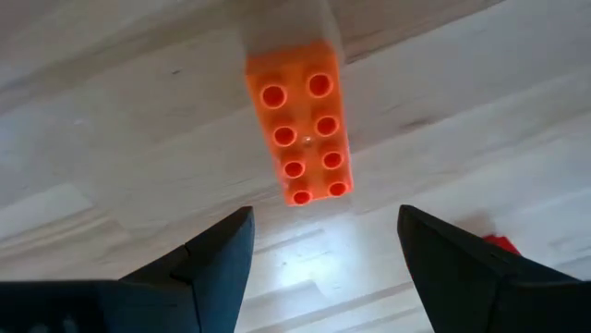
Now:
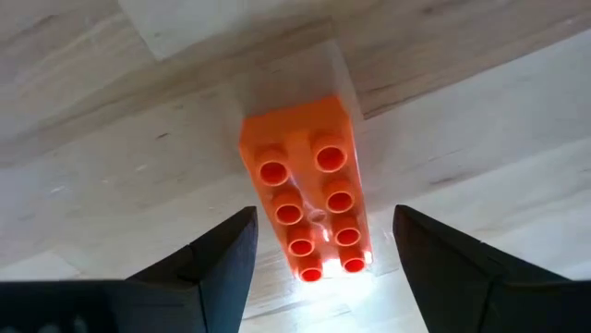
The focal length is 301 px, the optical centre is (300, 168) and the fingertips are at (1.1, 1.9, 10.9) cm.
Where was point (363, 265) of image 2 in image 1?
[344, 189]
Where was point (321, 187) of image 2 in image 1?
[311, 113]
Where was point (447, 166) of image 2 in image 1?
[414, 111]
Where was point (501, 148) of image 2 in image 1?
[459, 96]
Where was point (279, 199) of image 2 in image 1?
[277, 123]
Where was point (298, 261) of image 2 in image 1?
[290, 184]
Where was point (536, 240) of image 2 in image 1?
[487, 184]
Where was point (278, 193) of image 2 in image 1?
[276, 118]
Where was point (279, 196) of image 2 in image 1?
[277, 121]
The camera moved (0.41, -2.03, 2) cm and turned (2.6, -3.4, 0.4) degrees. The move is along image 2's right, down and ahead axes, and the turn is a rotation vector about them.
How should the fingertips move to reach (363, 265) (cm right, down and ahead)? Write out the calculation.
In image 1: (344, 189)
Lens distortion: small
With the camera's turn undone = (344, 189) rotated by (-2.6, 3.4, -0.4) degrees = (363, 203)
Disparity in y = 203 - 265 = -62 px
Pixels from centre = 203 - 168 = 35 px
Depth = (focal length * move down - pixels from centre * move ahead) / disparity = (301 * (-2.03) - 35 * 2) / (-62) = (-611.03 - 70) / (-62) = -681.03 / (-62) = 11.0 cm
Right of the camera = (x - centre x) * depth / focal length = (363 - 300) * 11.0 / 301 = 2.3 cm
Down from the camera = (y - centre y) * depth / focal length = (265 - 168) * 11.0 / 301 = 3.5 cm
From the fingertips = (right, down, depth) - fingertips = (2.3, 3.5, 11.0) - (1.1, 1.9, 10.9) = (1.2, 1.6, 0.1) cm
Would closing now pinch that exact spot? maybe
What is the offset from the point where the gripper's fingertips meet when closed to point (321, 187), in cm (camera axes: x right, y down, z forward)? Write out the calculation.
In image 1: (311, 113)
Lens distortion: small
With the camera's turn undone = (311, 113) rotated by (-2.6, 3.4, -0.4) degrees = (328, 127)
Disparity in y = 127 - 187 = -60 px
Pixels from centre = 127 - 168 = -41 px
Depth = (focal length * move down - pixels from centre * move ahead) / disparity = (301 * (-2.03) - (-41) * 2) / (-60) = (-611.03 - (-82)) / (-60) = -529.03 / (-60) = 8.8 cm
Right of the camera = (x - centre x) * depth / focal length = (321 - 300) * 8.8 / 301 = 0.6 cm
Down from the camera = (y - centre y) * depth / focal length = (187 - 168) * 8.8 / 301 = 0.6 cm
From the fingertips = (right, down, depth) - fingertips = (0.6, 0.6, 8.8) - (1.1, 1.9, 10.9) = (-0.5, -1.3, -2.1) cm
Would closing now pinch that exact spot? no
